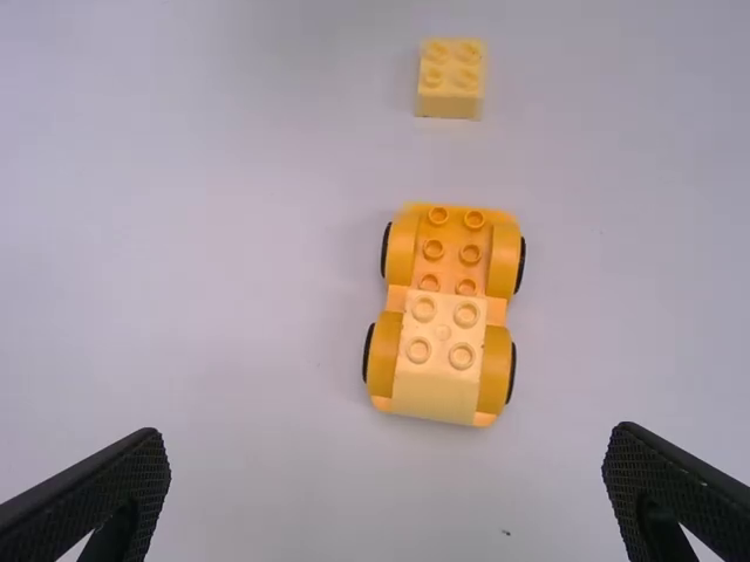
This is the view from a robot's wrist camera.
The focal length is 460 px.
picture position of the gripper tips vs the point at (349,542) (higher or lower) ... Higher
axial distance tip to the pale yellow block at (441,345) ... 0.074 metres
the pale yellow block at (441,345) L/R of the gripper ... Right
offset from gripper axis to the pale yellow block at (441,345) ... 0.020 metres to the right, 0.023 metres down
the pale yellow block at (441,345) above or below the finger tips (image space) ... Above
